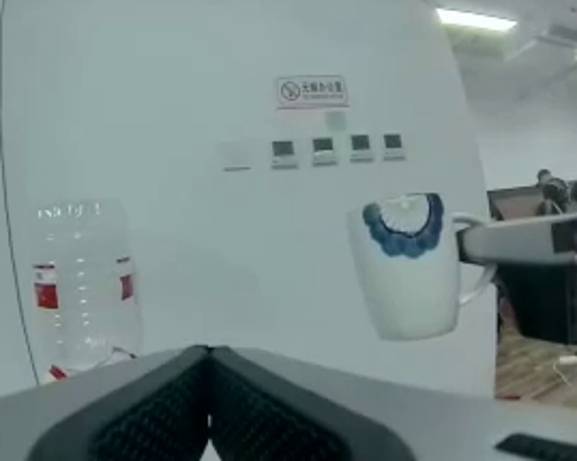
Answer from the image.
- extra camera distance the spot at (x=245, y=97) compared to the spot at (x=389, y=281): 758 millimetres.
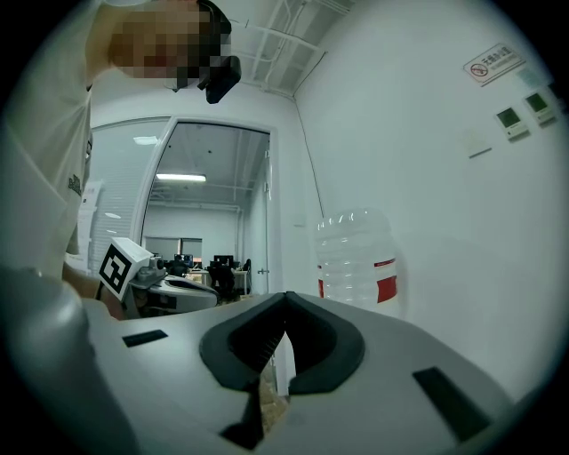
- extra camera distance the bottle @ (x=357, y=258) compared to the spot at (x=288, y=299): 199 millimetres.
